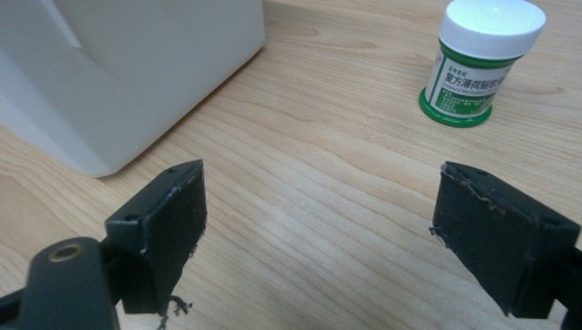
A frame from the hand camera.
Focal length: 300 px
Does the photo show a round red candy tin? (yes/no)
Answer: No.
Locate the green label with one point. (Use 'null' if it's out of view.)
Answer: 481,62
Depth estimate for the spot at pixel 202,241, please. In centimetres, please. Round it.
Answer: The depth is 13 centimetres.
